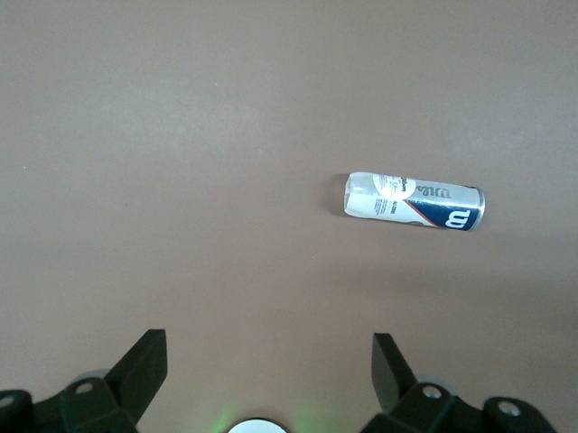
Is it more than 30 centimeters from the camera to the spot at (469, 358)?
Options: Yes | No
=> Yes
What's the camera's distance to the spot at (354, 120)?
Options: 60.6 centimeters | 85.3 centimeters | 43.1 centimeters | 120.1 centimeters
=> 60.6 centimeters
How far is the spot at (354, 120) to the spot at (469, 358)?
Options: 50.1 centimeters | 32.3 centimeters
=> 50.1 centimeters
What distance is the spot at (40, 314) from the camera at?
Options: 68.0 centimeters | 127.0 centimeters
=> 68.0 centimeters
Based on this photo, what's the distance between the spot at (505, 328) and the spot at (367, 393)?
Options: 29.1 centimeters | 17.2 centimeters
=> 29.1 centimeters
Give me the depth of the spot at (275, 319).
Options: 27.9 centimeters | 18.0 centimeters | 43.1 centimeters | 66.7 centimeters
=> 66.7 centimeters
In three-dimensional space, how far apart are the spot at (275, 319) and the spot at (40, 314)?
Options: 89.7 centimeters | 23.8 centimeters | 46.2 centimeters
=> 46.2 centimeters
From this vantage point, how far off is the spot at (256, 363)?
Options: 39.0 centimeters | 68.2 centimeters
=> 68.2 centimeters
